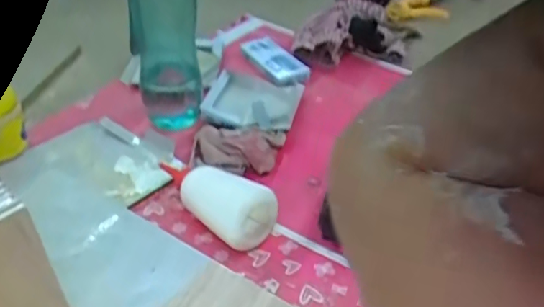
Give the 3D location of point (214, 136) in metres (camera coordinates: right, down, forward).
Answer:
(-0.067, -0.020, 0.655)

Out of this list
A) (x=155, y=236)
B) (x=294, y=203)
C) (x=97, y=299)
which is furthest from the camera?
(x=294, y=203)

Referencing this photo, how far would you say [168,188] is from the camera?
2.013ft

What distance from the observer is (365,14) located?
3.043 ft

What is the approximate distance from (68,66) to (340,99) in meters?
0.42

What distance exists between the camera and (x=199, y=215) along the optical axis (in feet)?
1.80

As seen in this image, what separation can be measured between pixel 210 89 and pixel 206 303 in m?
0.47

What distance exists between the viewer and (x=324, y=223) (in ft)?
1.73

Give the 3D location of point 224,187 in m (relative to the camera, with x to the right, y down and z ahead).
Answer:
(-0.046, 0.032, 0.539)

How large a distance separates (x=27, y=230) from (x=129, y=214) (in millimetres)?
144

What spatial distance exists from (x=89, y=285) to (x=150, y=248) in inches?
2.43

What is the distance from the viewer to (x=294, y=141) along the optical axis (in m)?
0.69

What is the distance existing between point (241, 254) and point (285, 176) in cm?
13.8

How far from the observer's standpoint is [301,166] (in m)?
0.65

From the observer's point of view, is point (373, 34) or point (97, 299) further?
point (373, 34)

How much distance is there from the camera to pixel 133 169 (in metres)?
0.64

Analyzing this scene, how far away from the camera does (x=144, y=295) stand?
473 mm

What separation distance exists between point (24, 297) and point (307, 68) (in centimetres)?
50.0

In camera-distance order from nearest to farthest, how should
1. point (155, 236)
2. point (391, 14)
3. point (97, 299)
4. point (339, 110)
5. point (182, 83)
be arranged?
point (97, 299) → point (155, 236) → point (182, 83) → point (339, 110) → point (391, 14)

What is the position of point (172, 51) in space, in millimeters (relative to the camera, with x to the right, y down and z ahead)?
(-124, -126, 690)

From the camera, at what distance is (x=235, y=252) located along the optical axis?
53.4cm

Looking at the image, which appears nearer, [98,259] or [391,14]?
[98,259]

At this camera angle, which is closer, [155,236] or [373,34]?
[155,236]
